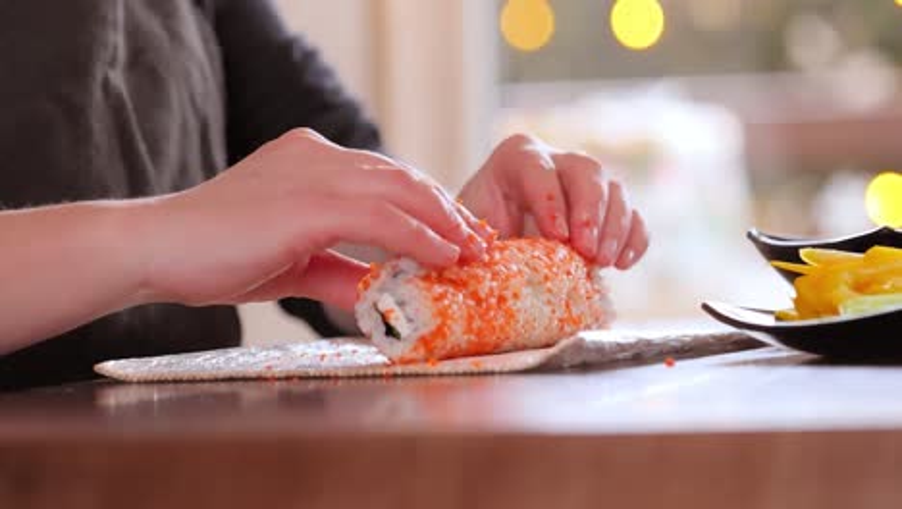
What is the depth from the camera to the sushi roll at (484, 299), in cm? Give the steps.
Opposite edges: (355, 317), (604, 284)
Actual span parallel to the image plane ≈ 13.6 cm
Span in the image = √((604 − 355)² + (317 − 284)²) = 251 px
Focal length ≈ 2470 px
Distance = focal length × actual span / span in the image = 2470 × 13.6 / 251 = 133.8 cm
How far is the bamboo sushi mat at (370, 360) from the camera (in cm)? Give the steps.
Opposite edges: (93, 368), (760, 343)
Actual span parallel to the image plane ≈ 35.9 cm
Span in the image = √((760 − 93)² + (368 − 343)²) = 667 px
Distance = focal length × actual span / span in the image = 2470 × 35.9 / 667 = 132.9 cm
